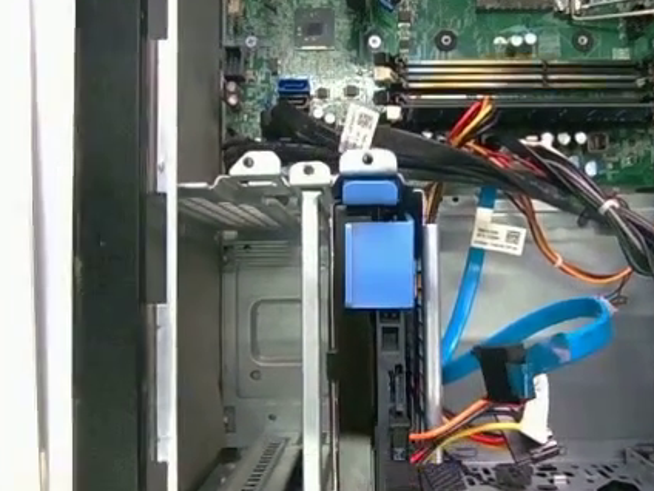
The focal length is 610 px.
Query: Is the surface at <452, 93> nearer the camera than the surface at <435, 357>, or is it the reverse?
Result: The surface at <435, 357>
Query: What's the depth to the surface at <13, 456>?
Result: 35.4 cm
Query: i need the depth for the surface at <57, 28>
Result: 36.5 cm
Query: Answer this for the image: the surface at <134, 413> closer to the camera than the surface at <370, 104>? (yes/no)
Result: Yes
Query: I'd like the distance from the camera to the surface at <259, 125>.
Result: 33.5 cm
